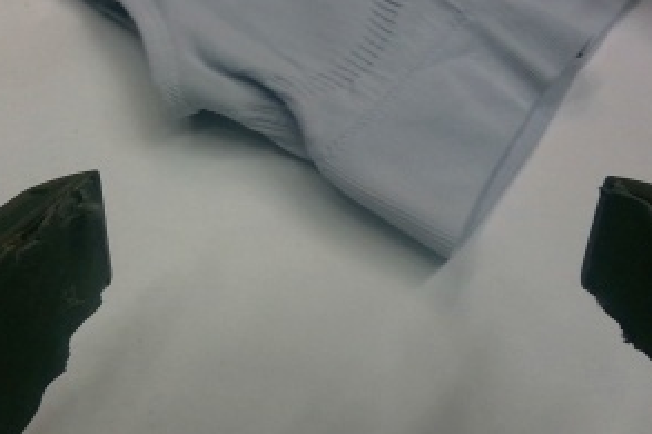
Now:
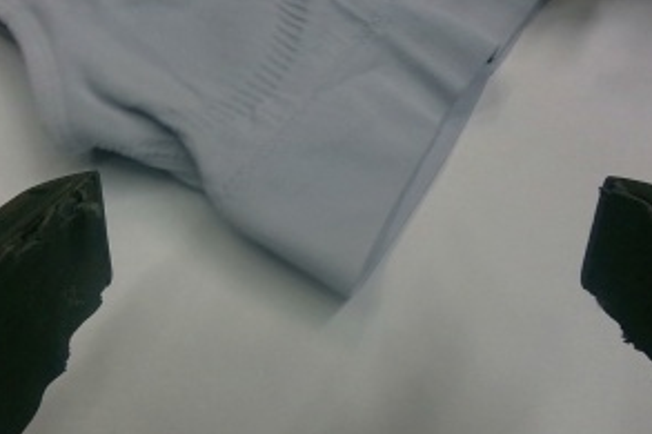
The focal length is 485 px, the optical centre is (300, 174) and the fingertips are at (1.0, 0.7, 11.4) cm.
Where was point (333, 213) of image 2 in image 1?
[430, 182]
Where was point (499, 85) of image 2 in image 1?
[589, 77]
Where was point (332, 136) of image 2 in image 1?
[427, 112]
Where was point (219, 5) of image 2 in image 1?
out of view
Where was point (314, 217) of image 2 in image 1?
[413, 183]
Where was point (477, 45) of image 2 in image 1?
[568, 37]
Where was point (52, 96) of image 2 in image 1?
[165, 61]
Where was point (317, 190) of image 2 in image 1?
[414, 159]
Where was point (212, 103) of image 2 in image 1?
[312, 75]
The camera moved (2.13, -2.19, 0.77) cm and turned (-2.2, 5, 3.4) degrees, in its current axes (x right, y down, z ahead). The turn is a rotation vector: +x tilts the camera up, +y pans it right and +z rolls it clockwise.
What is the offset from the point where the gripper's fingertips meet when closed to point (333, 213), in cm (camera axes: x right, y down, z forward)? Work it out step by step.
In image 1: (430, 182)
Lens distortion: small
Corrected for the turn = (430, 182) rotated by (2.2, -5, -3.4) degrees = (385, 157)
Shift in y = 157 - 213 = -56 px
Pixels from centre = 157 - 174 = -17 px
Depth = (focal length * move down - pixels from centre * move ahead) / shift = (485 * (-2.19) - (-17) * 0.77) / (-56) = (-1062.15 - (-13.09)) / (-56) = -1049.06 / (-56) = 18.7 cm
Right of the camera = (x - centre x) * depth / focal length = (333 - 300) * 18.7 / 485 = 1.3 cm
Down from the camera = (y - centre y) * depth / focal length = (213 - 174) * 18.7 / 485 = 1.5 cm
Offset = (right, down, depth) - fingertips = (1.3, 1.5, 18.7) - (1.0, 0.7, 11.4) = (0.3, 0.8, 7.3) cm
Is that point where the fingertips would close? no
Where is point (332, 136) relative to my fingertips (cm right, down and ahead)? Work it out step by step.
In image 1: (427, 112)
Lens distortion: small
Corrected for the turn = (427, 112) rotated by (2.2, -5, -3.4) degrees = (379, 88)
Shift in y = 88 - 136 = -48 px
Pixels from centre = 88 - 174 = -86 px
Depth = (focal length * move down - pixels from centre * move ahead) / shift = (485 * (-2.19) - (-86) * 0.77) / (-48) = (-1062.15 - (-66.22)) / (-48) = -995.93 / (-48) = 20.7 cm
Right of the camera = (x - centre x) * depth / focal length = (332 - 300) * 20.7 / 485 = 1.4 cm
Down from the camera = (y - centre y) * depth / focal length = (136 - 174) * 20.7 / 485 = -1.6 cm
Offset = (right, down, depth) - fingertips = (1.4, -1.6, 20.7) - (1.0, 0.7, 11.4) = (0.4, -2.3, 9.3) cm
Is that point where the fingertips would close? no
